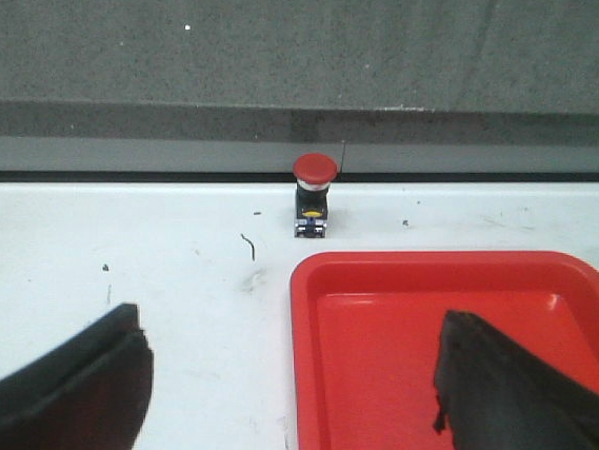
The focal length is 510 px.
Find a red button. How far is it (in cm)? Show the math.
Location: (315, 169)
Endpoints: (294, 168), (337, 168)
Apparent span = 337 − 294 = 43 px
Physical span ≈ 3.8 cm
Distance from the camera = focal length × physical span / apparent span = 510 × 3.8 / 43 = 45.1 cm
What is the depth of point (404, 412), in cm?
37.0
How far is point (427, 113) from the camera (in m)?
0.486
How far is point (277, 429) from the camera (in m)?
0.358
